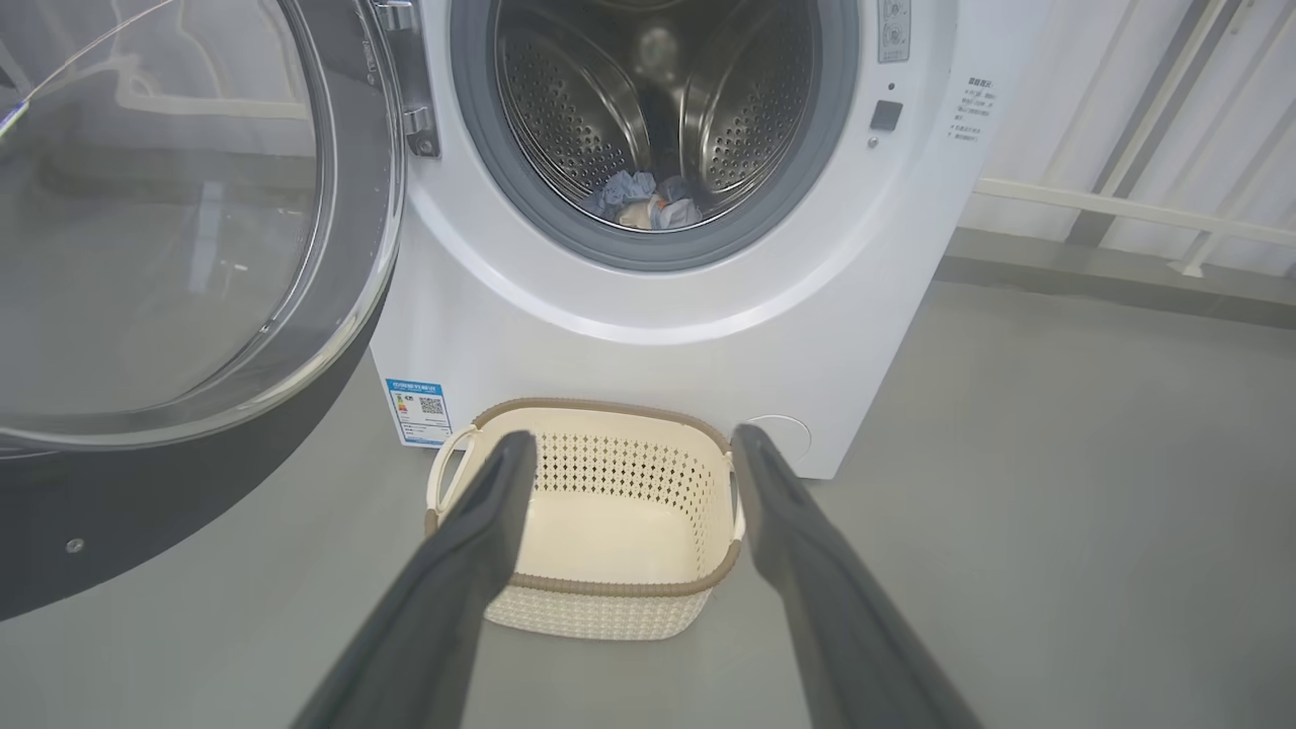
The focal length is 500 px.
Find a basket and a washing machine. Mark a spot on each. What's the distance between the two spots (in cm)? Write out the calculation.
Basket: pixel (632, 538), depth ≈ 57.8 cm
Washing machine: pixel (816, 107), depth ≈ 40.2 cm
Gap in the image plane ≈ 44.4 cm
Depth gap = 57.8 − 40.2 = 17.6 cm
Total distance = √(gap in the image plane² + depth gap²) = √(44.4² + 17.6²) = 47.8 cm
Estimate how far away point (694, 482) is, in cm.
57.4
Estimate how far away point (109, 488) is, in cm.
23.0
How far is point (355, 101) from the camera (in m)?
0.281
